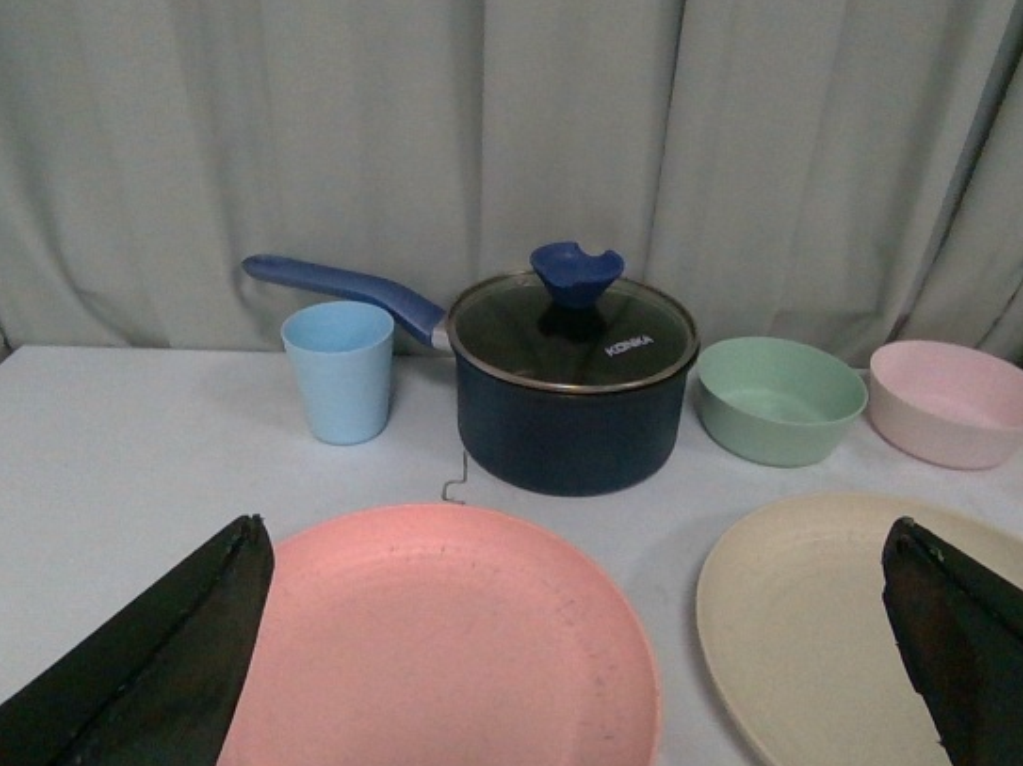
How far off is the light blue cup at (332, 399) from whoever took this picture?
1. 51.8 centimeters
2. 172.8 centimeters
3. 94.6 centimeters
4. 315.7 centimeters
1

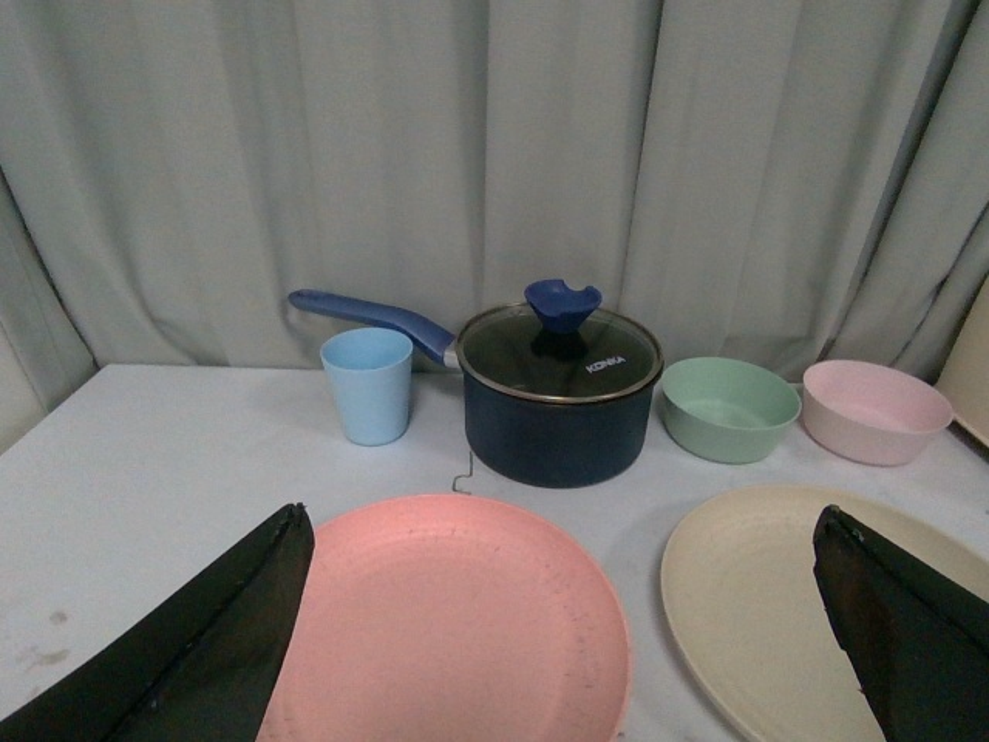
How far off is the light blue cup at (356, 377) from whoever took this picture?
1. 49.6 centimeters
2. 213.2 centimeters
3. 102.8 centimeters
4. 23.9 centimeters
1

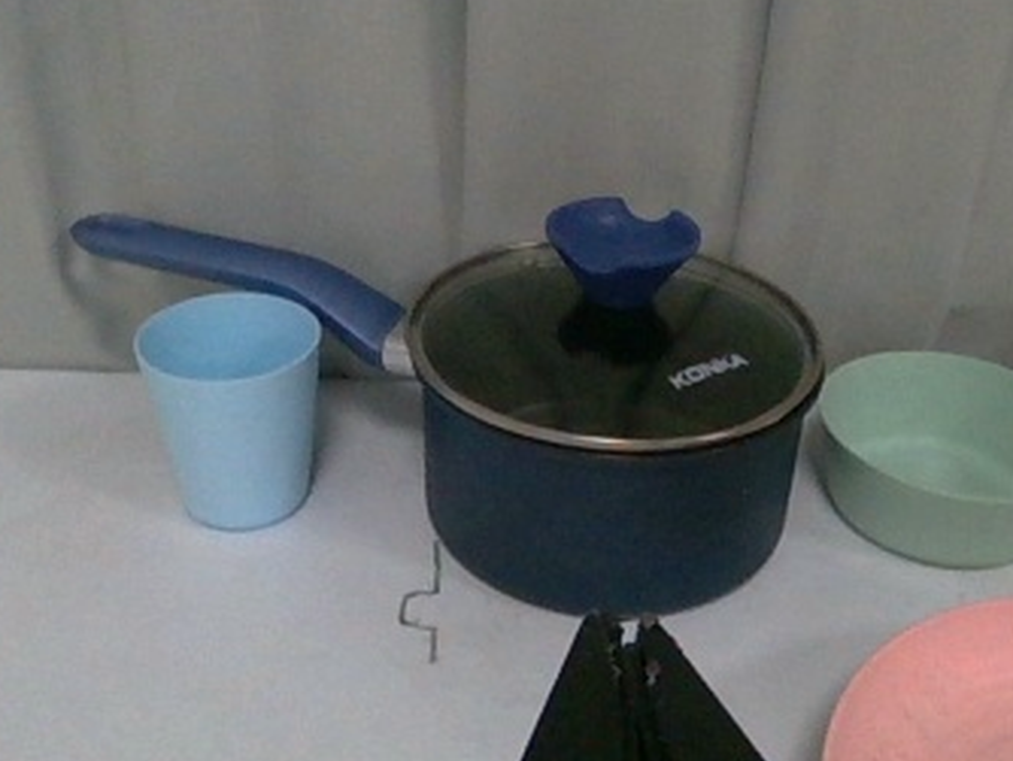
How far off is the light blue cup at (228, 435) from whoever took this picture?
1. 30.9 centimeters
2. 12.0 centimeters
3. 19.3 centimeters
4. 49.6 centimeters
4

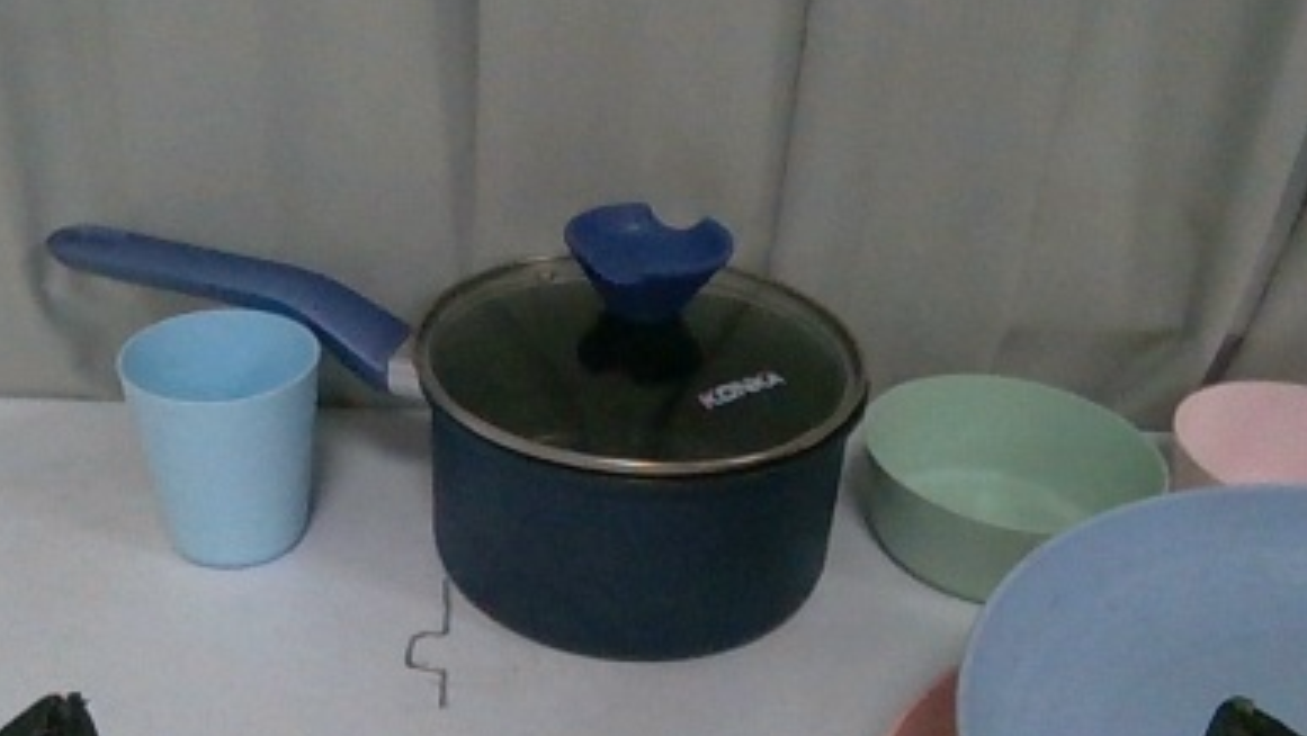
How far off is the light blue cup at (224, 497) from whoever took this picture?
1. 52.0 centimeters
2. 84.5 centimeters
1

